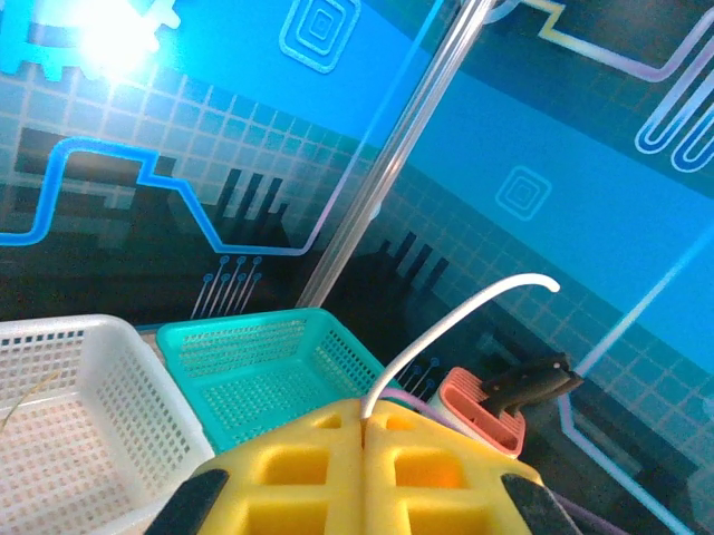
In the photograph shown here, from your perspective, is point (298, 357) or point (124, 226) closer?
point (124, 226)

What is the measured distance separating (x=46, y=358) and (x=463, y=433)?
51.9cm

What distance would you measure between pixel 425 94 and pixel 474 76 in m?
0.091

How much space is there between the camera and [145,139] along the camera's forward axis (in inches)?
21.46

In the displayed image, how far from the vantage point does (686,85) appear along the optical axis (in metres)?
0.589

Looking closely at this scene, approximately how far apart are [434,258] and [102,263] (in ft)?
1.816

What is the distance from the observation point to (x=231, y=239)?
74.6 centimetres

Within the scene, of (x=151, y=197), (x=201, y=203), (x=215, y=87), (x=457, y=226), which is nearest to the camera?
(x=215, y=87)

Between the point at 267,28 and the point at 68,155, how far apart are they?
290mm

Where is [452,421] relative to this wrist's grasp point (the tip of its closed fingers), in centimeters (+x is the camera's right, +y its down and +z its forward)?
(12.5, 17.1, 48.1)

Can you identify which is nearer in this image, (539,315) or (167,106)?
(167,106)

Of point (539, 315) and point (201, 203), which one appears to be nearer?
point (201, 203)

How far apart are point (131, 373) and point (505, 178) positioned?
638 mm

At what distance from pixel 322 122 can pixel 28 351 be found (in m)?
0.517

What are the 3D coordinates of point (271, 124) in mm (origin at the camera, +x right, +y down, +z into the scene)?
(-129, -216, 655)

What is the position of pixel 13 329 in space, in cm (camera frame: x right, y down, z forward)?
(-37.0, 6.7, 46.3)

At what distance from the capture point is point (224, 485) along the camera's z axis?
0.197ft

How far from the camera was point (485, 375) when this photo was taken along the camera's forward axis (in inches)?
30.21

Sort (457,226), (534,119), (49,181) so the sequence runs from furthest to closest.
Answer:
(457,226)
(534,119)
(49,181)

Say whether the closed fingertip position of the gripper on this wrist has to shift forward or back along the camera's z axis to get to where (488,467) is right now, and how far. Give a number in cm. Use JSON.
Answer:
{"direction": "back", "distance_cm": 2.9}

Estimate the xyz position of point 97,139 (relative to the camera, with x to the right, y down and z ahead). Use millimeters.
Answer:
(-306, -150, 508)

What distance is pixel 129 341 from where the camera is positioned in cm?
53.2

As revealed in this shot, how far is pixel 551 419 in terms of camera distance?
70.0 centimetres

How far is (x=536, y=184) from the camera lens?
713mm

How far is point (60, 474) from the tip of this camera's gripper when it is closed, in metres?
0.521

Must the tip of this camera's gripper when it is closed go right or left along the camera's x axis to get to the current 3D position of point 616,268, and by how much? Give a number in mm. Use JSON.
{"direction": "right", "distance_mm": 387}

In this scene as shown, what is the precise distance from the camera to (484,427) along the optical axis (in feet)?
1.931
